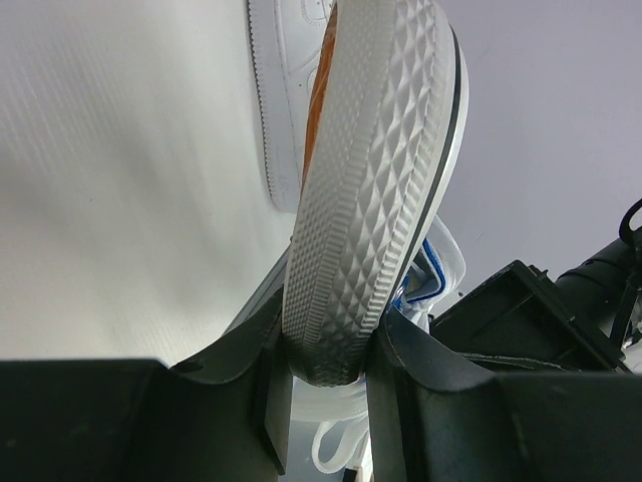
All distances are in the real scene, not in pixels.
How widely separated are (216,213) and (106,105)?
0.398 feet

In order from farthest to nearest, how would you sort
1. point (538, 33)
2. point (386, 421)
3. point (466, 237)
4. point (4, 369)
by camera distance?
point (466, 237) → point (538, 33) → point (386, 421) → point (4, 369)

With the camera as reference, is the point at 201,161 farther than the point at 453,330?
Yes

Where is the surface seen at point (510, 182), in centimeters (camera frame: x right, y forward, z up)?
(31.9, 67.6, 10.3)

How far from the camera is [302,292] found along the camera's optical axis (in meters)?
0.092

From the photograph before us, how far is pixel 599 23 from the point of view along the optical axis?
1.751ft

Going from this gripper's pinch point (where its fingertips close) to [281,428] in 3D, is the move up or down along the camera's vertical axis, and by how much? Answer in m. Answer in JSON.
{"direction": "down", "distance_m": 0.026}

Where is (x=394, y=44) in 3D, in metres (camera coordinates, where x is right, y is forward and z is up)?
(0.013, 0.072, 0.036)

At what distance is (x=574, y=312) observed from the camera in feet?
0.809

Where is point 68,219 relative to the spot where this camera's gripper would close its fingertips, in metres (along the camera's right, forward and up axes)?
(-0.128, 0.042, 0.030)

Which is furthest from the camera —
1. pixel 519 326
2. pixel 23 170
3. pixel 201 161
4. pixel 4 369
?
pixel 201 161

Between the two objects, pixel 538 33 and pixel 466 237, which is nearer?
pixel 538 33

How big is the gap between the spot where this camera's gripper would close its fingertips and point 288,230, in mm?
313

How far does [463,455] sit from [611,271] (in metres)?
0.306

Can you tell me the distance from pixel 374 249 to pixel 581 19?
2.124 feet

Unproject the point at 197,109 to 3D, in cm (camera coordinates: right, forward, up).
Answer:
(-9.3, 28.2, 9.5)

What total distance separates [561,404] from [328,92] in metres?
0.065

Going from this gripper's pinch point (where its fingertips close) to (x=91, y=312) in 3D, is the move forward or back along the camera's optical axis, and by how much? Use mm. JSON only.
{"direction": "forward", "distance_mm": 58}

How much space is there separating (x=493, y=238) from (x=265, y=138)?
525 mm

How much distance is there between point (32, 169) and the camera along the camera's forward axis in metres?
0.173

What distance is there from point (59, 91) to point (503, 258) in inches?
29.36

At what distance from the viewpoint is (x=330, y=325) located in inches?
3.67

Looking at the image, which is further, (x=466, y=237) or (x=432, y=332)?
(x=466, y=237)

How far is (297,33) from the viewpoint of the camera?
13.47 inches

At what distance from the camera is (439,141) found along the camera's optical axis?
3.08 inches

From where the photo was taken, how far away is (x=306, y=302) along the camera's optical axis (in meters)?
0.092

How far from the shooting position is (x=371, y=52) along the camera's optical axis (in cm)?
7.3
